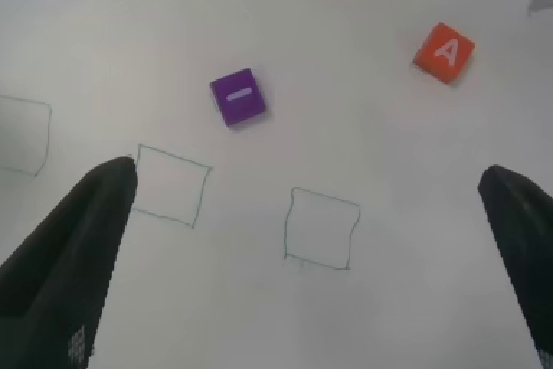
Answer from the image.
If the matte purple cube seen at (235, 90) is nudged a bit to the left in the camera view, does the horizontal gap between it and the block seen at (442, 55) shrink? no
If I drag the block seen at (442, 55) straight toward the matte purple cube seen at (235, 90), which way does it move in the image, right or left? left
